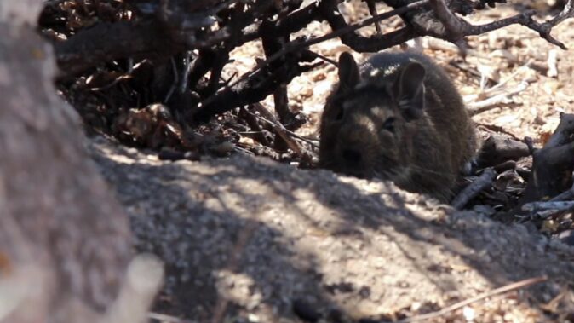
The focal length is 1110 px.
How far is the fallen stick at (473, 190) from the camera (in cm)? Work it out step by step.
Edge pixels: (452, 206), (494, 170)
True size: about 31.7 cm
Size in pixels = sqrt((494 - 452)^2 + (206 - 170)^2) = 55 px
Distance from the camera = focal length * true size / size in pixels = 1110 * 31.7 / 55 = 639.8 cm
